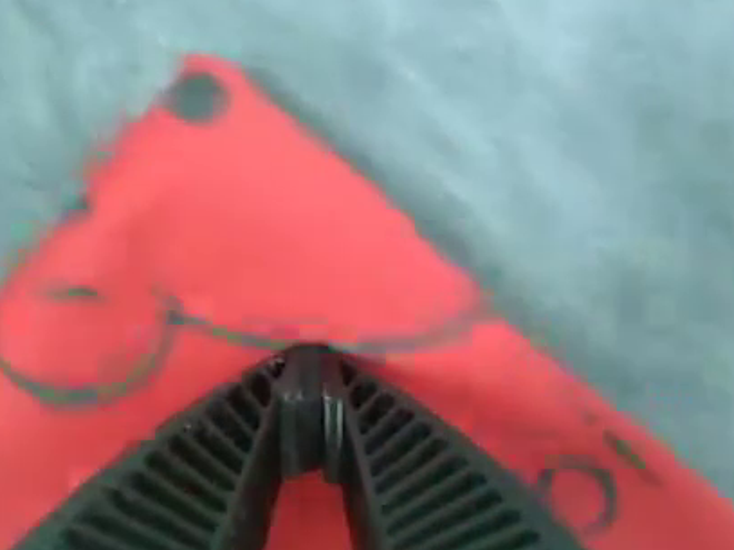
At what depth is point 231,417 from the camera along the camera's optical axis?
0.114m

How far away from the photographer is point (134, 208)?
13.2 centimetres

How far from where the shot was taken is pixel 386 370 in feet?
0.448

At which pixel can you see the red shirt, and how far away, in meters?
[251,258], 0.134 meters

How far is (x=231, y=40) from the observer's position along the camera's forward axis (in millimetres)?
141

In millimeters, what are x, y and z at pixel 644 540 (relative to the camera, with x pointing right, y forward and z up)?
(46, 136, -44)

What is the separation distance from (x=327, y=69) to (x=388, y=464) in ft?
0.233

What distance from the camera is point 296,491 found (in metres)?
0.131

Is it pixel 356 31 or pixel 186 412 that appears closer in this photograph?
pixel 186 412

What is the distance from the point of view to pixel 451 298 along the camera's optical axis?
13.7 centimetres

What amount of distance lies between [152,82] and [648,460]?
0.348ft

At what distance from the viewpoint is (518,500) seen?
0.097m

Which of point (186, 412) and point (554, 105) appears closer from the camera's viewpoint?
point (186, 412)

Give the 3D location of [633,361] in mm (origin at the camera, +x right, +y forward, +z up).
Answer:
(49, 149, -16)

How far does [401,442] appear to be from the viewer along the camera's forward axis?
0.110 metres

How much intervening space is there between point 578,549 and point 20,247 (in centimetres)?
9.7

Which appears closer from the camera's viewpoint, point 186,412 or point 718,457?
point 186,412

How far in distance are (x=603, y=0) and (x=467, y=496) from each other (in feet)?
0.324
